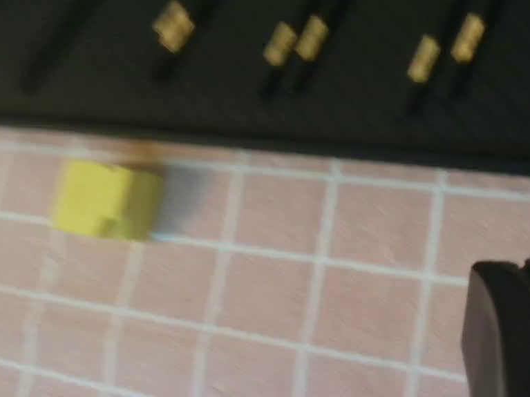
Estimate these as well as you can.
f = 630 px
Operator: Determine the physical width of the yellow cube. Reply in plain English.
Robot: Probably around 3.7cm.
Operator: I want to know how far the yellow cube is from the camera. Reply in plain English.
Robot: It's about 30.5cm away.
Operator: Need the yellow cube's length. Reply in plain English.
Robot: Around 5.4cm long.
